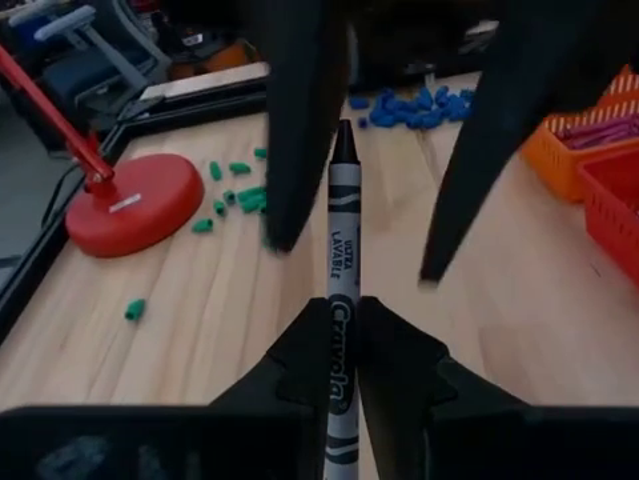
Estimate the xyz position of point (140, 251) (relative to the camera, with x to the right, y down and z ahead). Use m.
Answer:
(-0.175, 0.011, 0.417)

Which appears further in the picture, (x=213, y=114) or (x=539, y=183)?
(x=213, y=114)

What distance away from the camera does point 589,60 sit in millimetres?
103

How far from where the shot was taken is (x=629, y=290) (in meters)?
0.28

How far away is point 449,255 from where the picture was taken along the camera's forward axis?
84 mm

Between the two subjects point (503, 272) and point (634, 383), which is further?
point (503, 272)

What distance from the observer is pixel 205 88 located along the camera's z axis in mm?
651

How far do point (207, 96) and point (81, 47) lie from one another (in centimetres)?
170.6

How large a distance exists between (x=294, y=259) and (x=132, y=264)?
162mm

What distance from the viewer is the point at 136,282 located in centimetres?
38.6

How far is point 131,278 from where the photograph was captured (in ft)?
1.28

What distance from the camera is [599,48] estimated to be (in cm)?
10.0

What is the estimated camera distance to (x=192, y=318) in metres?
0.34

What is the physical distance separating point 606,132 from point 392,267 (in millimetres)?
243

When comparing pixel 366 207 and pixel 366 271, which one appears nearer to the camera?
pixel 366 271

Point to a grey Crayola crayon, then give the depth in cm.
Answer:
(341,254), 10.7 cm

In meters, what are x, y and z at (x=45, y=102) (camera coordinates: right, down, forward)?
(-0.259, -0.130, 0.400)

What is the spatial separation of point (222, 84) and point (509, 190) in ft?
1.52
